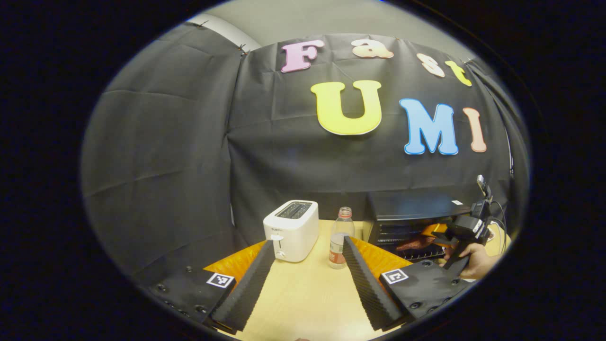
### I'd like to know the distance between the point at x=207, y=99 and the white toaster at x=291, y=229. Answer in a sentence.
The distance separating the point at x=207, y=99 and the white toaster at x=291, y=229 is roughly 803 mm.

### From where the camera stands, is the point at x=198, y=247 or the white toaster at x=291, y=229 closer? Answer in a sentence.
Of the point at x=198, y=247 and the white toaster at x=291, y=229, the lower depth value goes to the white toaster at x=291, y=229.

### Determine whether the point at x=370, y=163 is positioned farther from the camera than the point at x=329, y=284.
Yes

